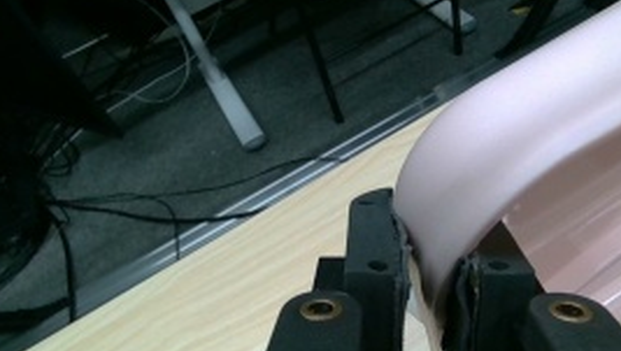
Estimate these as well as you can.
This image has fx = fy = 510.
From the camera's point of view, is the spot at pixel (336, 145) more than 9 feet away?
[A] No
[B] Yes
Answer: [A] No
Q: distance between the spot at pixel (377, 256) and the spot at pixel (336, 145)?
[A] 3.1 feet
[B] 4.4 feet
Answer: [B] 4.4 feet
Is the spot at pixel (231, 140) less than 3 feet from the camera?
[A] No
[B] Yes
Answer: [A] No
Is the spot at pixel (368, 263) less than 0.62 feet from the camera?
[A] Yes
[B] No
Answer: [A] Yes
